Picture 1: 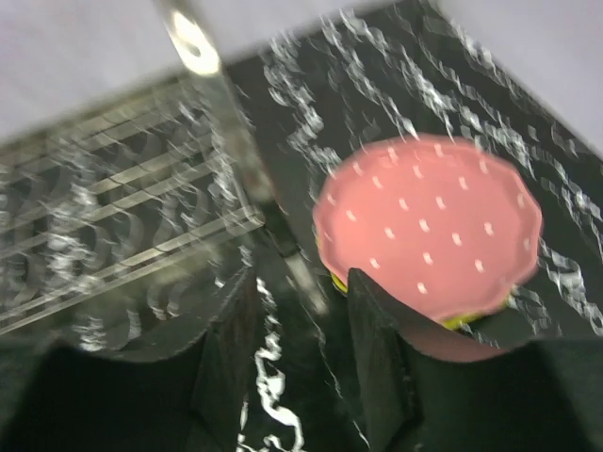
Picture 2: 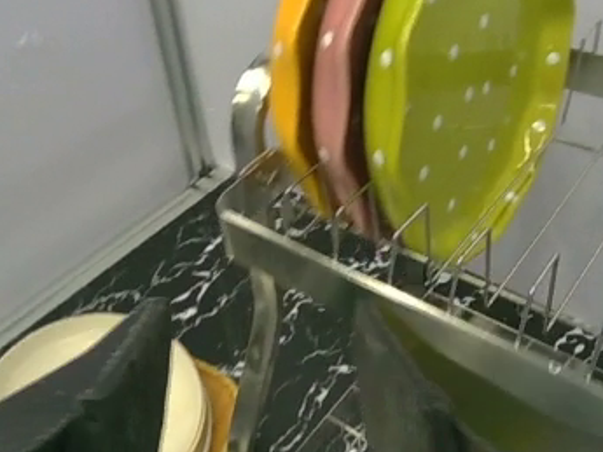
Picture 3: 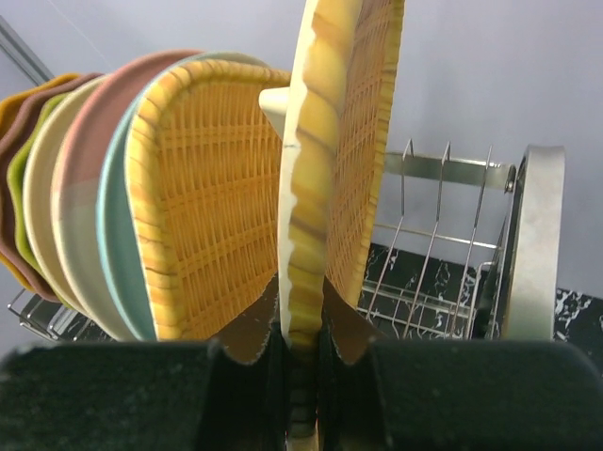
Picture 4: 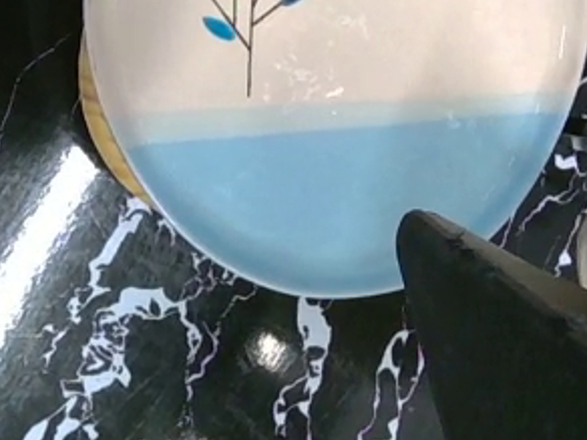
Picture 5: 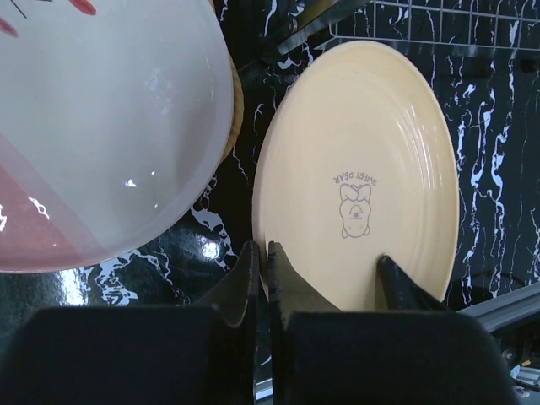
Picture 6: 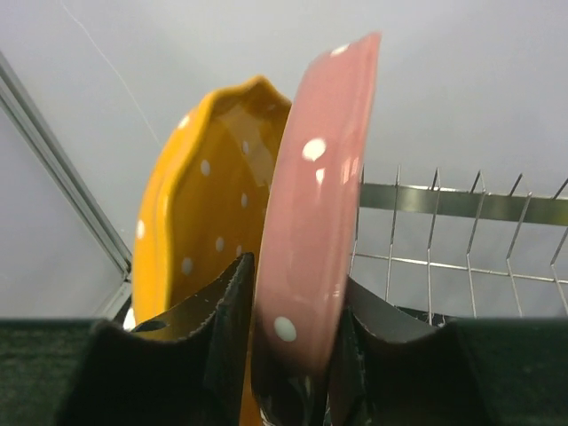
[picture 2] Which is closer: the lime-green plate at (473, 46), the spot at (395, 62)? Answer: The spot at (395, 62).
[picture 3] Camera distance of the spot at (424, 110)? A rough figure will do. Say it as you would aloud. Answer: Forty-one centimetres.
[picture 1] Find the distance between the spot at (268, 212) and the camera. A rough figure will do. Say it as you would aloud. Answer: Thirty-three centimetres.
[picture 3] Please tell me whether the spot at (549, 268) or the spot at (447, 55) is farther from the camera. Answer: The spot at (447, 55).
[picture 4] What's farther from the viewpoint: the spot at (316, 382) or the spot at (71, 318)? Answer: The spot at (316, 382).
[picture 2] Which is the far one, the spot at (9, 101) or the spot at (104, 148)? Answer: The spot at (104, 148).
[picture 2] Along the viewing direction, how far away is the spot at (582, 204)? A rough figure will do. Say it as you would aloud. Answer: Sixty-six centimetres.
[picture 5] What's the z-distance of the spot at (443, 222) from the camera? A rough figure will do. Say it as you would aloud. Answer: Twenty-five centimetres.
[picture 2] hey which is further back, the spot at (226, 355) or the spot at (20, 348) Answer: The spot at (226, 355).
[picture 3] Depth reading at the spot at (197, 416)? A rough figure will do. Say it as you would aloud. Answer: Four centimetres.
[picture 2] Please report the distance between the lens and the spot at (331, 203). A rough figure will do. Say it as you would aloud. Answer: Thirty-four centimetres.
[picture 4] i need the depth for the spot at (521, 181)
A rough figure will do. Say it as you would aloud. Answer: Thirty-two centimetres.
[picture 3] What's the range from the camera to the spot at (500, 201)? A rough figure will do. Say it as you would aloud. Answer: Forty-eight centimetres.
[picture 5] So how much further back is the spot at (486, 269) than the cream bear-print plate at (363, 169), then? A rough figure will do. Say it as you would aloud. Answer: Twenty-four centimetres.
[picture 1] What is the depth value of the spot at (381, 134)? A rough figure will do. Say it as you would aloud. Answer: Forty-five centimetres.
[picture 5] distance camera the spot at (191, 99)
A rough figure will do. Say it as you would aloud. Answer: Twenty centimetres.
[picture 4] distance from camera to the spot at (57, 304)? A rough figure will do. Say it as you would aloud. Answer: Thirty centimetres.
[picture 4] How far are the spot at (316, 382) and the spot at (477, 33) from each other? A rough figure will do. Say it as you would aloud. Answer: Seventeen centimetres.
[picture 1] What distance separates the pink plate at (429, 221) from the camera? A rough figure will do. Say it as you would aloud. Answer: Thirty-five centimetres.
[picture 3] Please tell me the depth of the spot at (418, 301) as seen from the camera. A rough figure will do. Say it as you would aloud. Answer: Sixty-one centimetres.
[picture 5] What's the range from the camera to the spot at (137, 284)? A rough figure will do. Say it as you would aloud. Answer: Twenty-seven centimetres.
